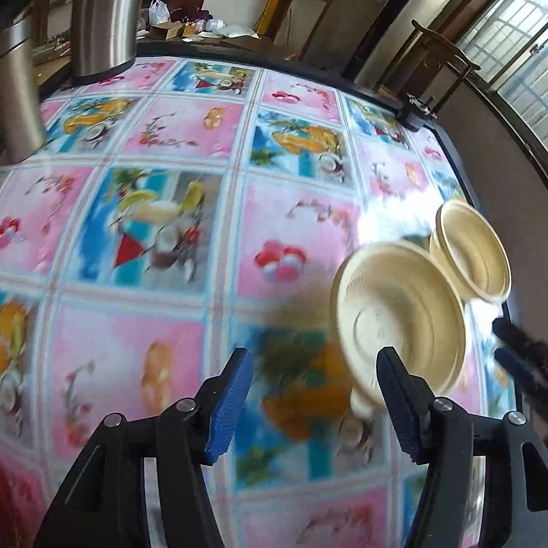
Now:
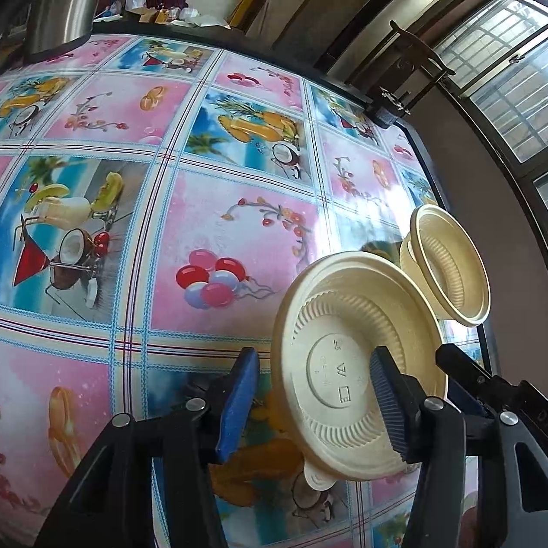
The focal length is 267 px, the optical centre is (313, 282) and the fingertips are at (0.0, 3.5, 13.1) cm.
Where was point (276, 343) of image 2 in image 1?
[331, 309]
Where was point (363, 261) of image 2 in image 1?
[395, 249]
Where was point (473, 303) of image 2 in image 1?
[496, 283]
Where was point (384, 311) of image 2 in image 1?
[416, 289]
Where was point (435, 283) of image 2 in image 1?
[458, 268]
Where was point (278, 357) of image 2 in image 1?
[332, 320]
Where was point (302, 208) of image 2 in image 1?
[348, 207]
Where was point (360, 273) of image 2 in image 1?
[393, 259]
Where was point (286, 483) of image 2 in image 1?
[335, 423]
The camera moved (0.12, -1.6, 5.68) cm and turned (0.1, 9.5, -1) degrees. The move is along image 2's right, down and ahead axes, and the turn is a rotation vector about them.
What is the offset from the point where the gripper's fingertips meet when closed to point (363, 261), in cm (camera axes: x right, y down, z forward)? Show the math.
In image 1: (395, 249)
Lens distortion: too large to triangulate
Depth by eye ≈ 17.4 cm
Right of the camera = (x - centre x) * depth / focal length = (363 - 313) * 17.4 / 267 = 3.3 cm
Down from the camera = (y - centre y) * depth / focal length = (261 - 282) * 17.4 / 267 = -1.4 cm
From the fingertips = (right, down, depth) - fingertips = (3.3, -1.4, 17.4) - (0.0, 3.5, 13.1) = (3.3, -4.9, 4.3) cm
Would the fingertips close on that exact spot? no
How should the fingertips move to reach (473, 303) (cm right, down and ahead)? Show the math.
In image 1: (496, 283)
Lens distortion: too large to triangulate
Depth by eye ≈ 27.9 cm
Right of the camera ≈ 19.3 cm
Down from the camera ≈ 2.5 cm
From the fingertips = (right, down, depth) - fingertips = (19.3, 2.5, 27.9) - (0.0, 3.5, 13.1) = (19.3, -1.0, 14.8) cm
Would the fingertips close on that exact spot? no
